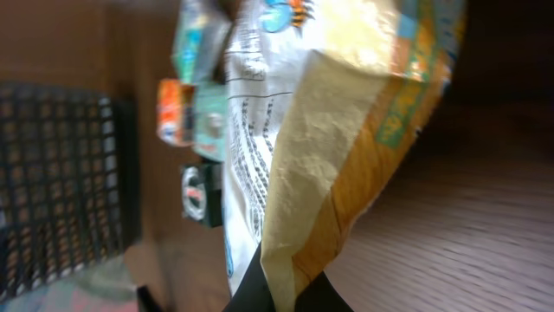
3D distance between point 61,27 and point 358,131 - 98.5 cm.
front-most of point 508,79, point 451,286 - Point 508,79.
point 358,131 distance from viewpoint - 9.3 cm.
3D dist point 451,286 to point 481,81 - 9.1 cm.
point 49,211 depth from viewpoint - 48.9 cm.
